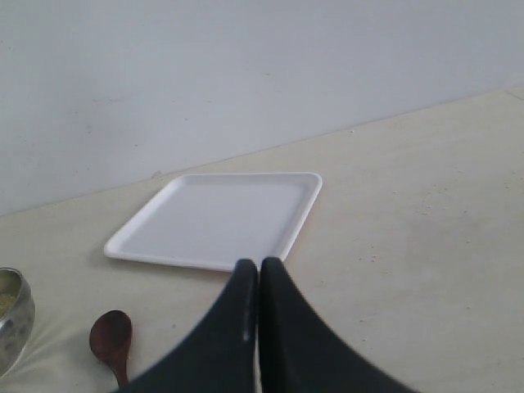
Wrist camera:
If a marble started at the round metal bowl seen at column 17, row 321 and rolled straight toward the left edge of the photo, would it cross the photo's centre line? no
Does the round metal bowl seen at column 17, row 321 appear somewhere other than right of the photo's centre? yes
